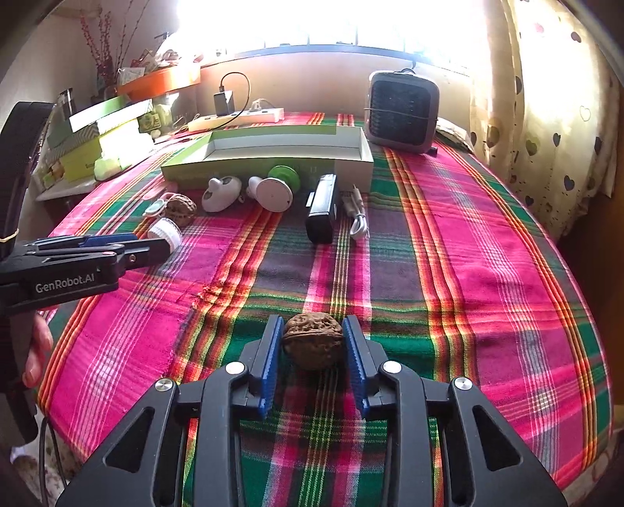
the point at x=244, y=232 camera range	193 millimeters
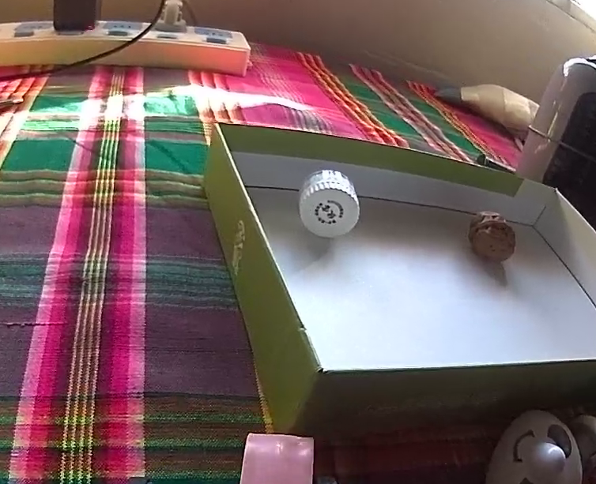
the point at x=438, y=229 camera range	271 millimeters
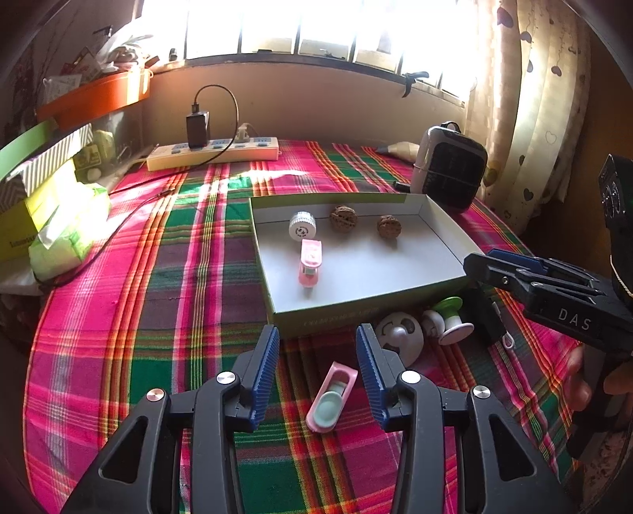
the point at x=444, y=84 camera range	497 millimeters
